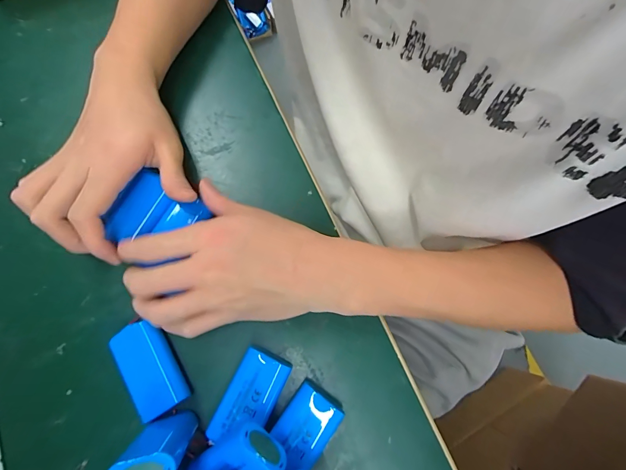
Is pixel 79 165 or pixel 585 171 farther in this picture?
pixel 79 165

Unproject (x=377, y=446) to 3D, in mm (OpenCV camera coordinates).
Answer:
(49, 159, 246)

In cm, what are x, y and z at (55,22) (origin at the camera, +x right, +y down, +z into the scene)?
(-27.3, -22.5, 34.5)

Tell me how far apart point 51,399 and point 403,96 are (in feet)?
1.145

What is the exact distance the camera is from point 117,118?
0.253 meters

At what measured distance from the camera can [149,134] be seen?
0.852 ft

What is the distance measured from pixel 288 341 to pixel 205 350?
2.65 inches

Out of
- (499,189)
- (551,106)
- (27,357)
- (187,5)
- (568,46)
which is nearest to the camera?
(568,46)

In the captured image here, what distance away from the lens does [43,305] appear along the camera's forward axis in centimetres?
27.1

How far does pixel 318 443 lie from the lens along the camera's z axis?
0.229 metres

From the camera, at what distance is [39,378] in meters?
0.255

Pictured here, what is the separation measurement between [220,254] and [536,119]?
21.0 cm

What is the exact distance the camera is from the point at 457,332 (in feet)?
1.303

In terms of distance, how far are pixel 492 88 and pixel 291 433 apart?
0.829ft

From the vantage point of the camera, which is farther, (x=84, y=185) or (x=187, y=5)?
(x=187, y=5)

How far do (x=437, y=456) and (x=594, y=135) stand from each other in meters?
0.234

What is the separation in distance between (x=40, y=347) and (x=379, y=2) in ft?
1.156

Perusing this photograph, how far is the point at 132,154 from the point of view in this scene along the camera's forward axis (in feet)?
0.831

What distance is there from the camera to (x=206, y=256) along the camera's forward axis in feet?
0.753

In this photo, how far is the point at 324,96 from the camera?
0.269 m

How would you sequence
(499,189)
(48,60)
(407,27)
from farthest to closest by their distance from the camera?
1. (48,60)
2. (499,189)
3. (407,27)

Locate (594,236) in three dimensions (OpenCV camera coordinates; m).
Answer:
(0.183, 0.001, 0.212)
